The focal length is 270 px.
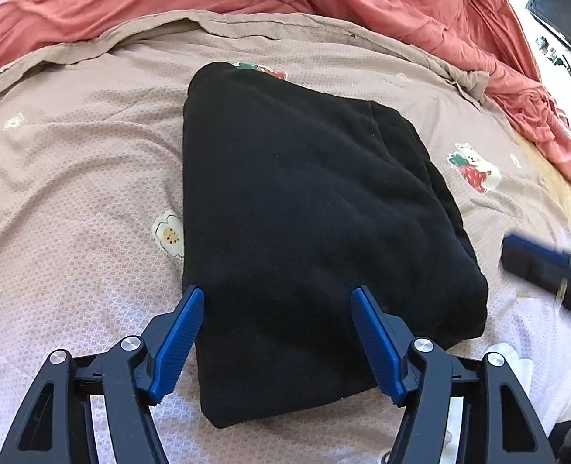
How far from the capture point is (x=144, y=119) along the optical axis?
0.215m

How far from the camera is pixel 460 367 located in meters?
0.065

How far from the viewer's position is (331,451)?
0.389 feet

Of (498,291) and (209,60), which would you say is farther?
(209,60)

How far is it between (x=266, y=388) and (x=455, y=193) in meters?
0.275

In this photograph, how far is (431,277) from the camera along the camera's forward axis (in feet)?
0.440

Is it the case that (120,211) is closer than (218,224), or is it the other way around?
(218,224)

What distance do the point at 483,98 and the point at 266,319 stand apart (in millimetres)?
708

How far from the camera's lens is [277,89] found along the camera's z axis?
6.94 inches

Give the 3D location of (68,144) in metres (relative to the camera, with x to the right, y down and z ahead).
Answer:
(-0.201, -0.081, 0.181)

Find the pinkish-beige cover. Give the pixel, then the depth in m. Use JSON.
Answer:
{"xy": [58, 174], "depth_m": 0.161}

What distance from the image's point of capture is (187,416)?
4.54 inches

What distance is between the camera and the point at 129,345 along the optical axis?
0.069 meters

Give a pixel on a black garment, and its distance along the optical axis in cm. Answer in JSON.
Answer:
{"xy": [312, 226], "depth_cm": 12.5}

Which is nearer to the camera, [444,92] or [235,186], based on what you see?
[235,186]

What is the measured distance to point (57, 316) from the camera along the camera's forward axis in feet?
0.401

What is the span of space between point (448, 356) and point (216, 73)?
22.2 cm

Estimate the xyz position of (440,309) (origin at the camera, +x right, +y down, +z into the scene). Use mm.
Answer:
(87, 43, 128)

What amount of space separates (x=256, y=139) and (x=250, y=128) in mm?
11
